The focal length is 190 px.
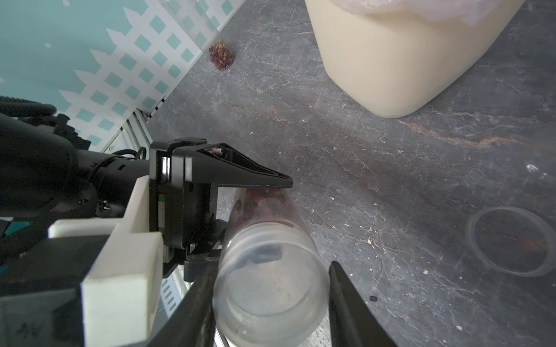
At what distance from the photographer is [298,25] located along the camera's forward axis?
42.4 cm

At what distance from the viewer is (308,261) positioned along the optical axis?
0.086 m

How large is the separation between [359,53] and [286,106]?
0.587 ft

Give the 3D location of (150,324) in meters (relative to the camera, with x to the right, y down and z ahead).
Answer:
(-0.049, 0.058, 0.077)

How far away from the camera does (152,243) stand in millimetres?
85

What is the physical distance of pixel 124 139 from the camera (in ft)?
1.868

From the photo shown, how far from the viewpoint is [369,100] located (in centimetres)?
27.6

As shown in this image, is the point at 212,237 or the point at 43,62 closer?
the point at 212,237

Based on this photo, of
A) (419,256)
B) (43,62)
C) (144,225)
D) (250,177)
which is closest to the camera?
(144,225)

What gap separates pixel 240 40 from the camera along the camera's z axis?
19.18 inches

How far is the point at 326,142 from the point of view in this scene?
0.325 meters

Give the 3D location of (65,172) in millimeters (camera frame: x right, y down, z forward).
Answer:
(-144, 3, 134)

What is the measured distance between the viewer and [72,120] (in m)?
0.515

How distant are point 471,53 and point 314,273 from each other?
11.65 inches

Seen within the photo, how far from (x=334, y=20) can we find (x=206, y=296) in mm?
251

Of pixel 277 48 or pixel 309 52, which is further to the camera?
pixel 277 48

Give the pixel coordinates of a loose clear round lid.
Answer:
(511, 241)

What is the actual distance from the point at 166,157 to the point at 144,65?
0.561 meters
